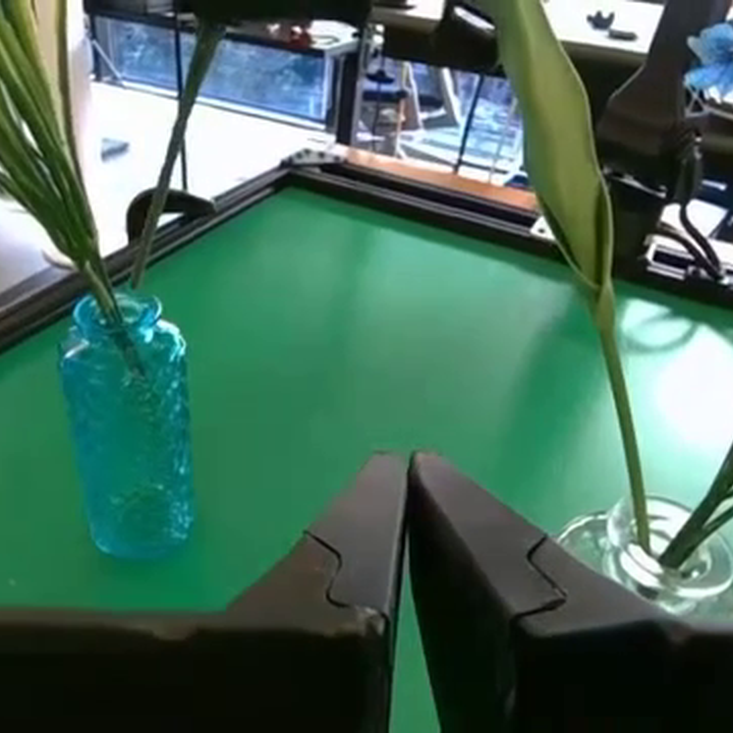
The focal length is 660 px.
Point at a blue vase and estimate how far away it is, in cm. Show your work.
Location: (123, 379)
Edges: (71, 428), (187, 421)
Apparent span = sqrt((187 - 71)^2 + (428 - 421)^2) = 116 px
Physical span ≈ 5.0 cm
Distance from the camera = focal length * physical span / apparent span = 660 * 5.0 / 116 = 28.4 cm
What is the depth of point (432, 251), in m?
0.66
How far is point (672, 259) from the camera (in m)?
0.65
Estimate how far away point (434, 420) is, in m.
0.45
